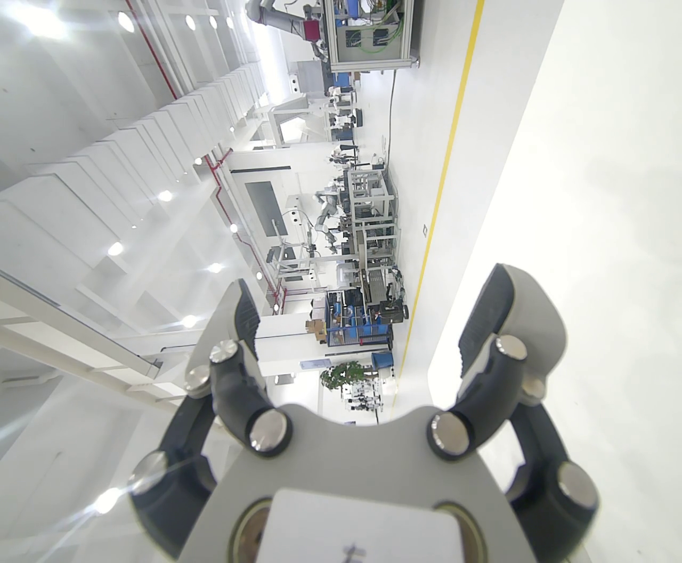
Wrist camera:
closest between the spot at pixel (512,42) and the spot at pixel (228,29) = the spot at pixel (512,42)
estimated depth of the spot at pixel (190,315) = 16 feet
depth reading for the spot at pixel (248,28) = 18 feet
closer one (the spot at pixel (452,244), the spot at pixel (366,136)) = the spot at pixel (452,244)
